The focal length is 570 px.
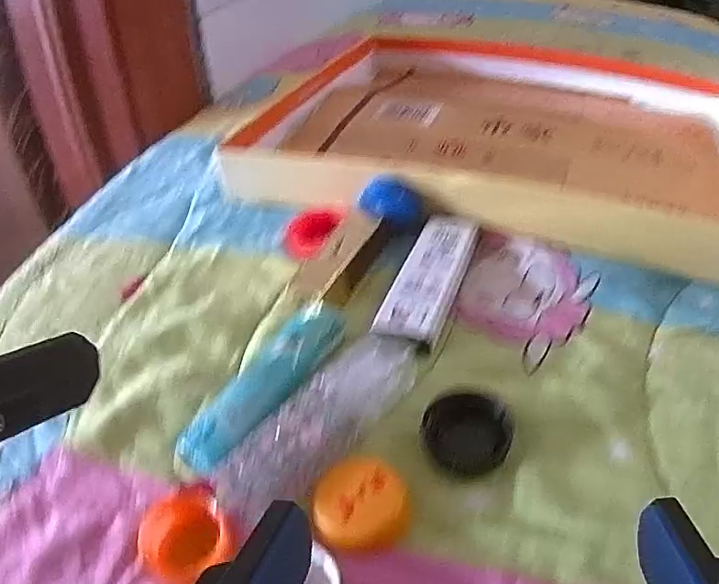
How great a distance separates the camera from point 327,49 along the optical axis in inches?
21.68

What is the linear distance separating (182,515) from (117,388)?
0.08 m

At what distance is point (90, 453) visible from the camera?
0.662ft

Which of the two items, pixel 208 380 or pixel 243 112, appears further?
pixel 243 112

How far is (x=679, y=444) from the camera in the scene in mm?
169

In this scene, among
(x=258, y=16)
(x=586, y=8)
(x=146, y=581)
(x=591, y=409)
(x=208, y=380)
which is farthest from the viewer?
(x=586, y=8)

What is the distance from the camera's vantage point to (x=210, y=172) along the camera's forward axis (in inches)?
14.02

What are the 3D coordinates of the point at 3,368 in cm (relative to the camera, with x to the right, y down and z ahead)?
(-8.6, 1.4, 11.4)

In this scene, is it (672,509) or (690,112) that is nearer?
(672,509)

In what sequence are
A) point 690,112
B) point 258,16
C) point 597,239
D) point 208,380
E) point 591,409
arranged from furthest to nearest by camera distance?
point 258,16 → point 690,112 → point 597,239 → point 208,380 → point 591,409

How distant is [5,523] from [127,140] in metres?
0.33

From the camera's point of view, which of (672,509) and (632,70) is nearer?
(672,509)

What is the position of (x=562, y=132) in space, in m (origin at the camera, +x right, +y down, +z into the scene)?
(0.126, -0.106, 0.337)

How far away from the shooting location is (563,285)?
0.775ft

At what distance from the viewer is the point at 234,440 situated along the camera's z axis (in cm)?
18.8

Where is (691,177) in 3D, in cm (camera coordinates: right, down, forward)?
(19.7, -7.6, 29.4)

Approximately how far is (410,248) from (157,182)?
19.8 centimetres

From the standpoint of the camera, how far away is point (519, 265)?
0.25m

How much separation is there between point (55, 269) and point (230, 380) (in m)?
0.16

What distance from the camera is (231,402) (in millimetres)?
199

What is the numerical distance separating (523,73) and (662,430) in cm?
33.8

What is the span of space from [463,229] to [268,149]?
15.4 centimetres

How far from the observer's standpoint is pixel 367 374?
19.2cm
